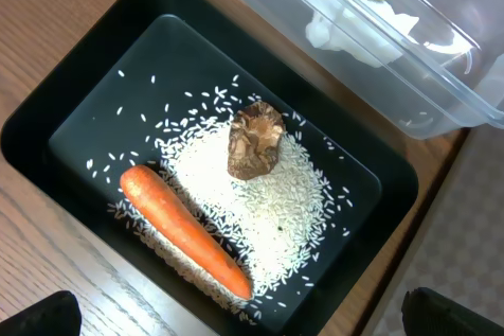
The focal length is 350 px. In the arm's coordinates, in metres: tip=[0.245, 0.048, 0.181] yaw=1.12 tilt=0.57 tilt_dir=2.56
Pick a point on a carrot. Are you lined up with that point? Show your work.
Carrot: at (149, 194)
Going straight down, the gripper lands at: (223, 253)
Offset right in the picture ≈ -0.054 m
Offset up in the picture ≈ 0.044 m
Picture right, in the arm's axes = (cos(yaw), sin(yaw)) = (cos(1.12), sin(1.12)) = (0.436, 0.900)
Picture up, in the arm's axes = (-sin(yaw), cos(yaw)) = (-0.900, 0.436)
Move = offset right × picture right + offset up × picture up = -0.054 × (0.436, 0.900) + 0.044 × (-0.900, 0.436) = (-0.063, -0.029) m
New position = tip + move = (0.245, 0.048) + (-0.063, -0.029) = (0.182, 0.019) m
Length of the move = √((-0.063)² + (-0.029)²) = 0.069 m
Lined up (within 0.02 m)? 0.069 ≥ 0.02, so no
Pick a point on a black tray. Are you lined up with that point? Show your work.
Black tray: at (196, 51)
Going straight down, the gripper lands at: (223, 253)
Offset right in the picture ≈ -0.025 m
Offset up in the picture ≈ 0.170 m
Picture right, in the arm's axes = (cos(yaw), sin(yaw)) = (cos(1.12), sin(1.12)) = (0.436, 0.900)
Picture up, in the arm's axes = (-sin(yaw), cos(yaw)) = (-0.900, 0.436)
Move = offset right × picture right + offset up × picture up = -0.025 × (0.436, 0.900) + 0.170 × (-0.900, 0.436) = (-0.164, 0.052) m
New position = tip + move = (0.245, 0.048) + (-0.164, 0.052) = (0.081, 0.100) m
Length of the move = √((-0.164)² + 0.052²) = 0.172 m
Lined up (within 0.02 m)? 0.172 ≥ 0.02, so no
